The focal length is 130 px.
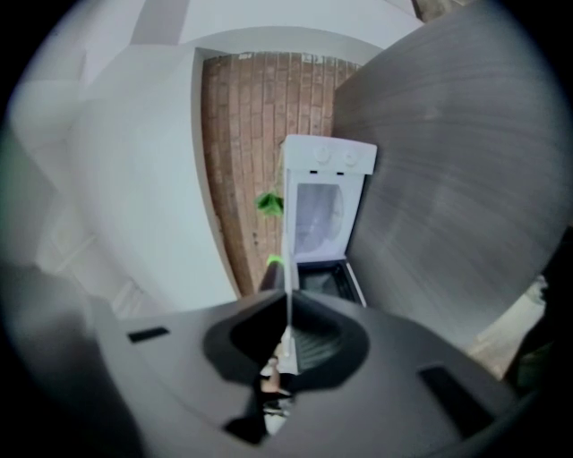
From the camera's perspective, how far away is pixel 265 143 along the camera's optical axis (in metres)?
0.611

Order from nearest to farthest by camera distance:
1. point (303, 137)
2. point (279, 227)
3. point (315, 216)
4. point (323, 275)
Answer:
point (303, 137), point (323, 275), point (315, 216), point (279, 227)

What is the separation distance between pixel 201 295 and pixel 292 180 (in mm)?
1316

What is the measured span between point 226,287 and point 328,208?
95.8 centimetres

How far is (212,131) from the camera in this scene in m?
0.553

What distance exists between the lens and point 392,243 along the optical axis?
28.1cm

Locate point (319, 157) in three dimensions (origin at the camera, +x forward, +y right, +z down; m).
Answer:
(0.293, 0.072, -0.161)

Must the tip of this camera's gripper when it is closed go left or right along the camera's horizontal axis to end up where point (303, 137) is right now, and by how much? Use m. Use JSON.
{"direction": "right", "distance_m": 0.041}

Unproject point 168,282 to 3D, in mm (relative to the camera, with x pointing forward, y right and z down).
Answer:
(953, -1110, 521)

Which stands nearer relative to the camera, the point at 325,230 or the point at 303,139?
the point at 303,139

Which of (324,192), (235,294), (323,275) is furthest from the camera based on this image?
(235,294)

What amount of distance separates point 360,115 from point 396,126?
0.182m

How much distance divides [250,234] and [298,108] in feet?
2.556

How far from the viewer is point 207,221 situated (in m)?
0.665

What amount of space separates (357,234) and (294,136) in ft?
1.204

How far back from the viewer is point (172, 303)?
1175 millimetres

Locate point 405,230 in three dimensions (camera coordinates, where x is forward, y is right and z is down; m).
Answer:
(0.242, 0.256, 0.009)

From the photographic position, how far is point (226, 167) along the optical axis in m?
0.658

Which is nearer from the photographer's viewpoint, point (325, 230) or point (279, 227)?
point (325, 230)

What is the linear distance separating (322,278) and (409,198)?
363 millimetres

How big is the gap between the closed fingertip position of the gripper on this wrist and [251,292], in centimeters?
131.7

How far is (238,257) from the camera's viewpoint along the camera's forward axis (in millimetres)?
975

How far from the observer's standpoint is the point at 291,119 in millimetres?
556

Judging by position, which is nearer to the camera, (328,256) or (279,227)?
(328,256)

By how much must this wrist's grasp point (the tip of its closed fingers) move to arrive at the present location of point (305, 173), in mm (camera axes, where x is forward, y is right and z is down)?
(238, 53, -195)

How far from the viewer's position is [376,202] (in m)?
0.339

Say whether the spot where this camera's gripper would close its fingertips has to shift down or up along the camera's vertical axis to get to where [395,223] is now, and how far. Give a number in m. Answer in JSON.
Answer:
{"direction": "up", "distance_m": 0.060}
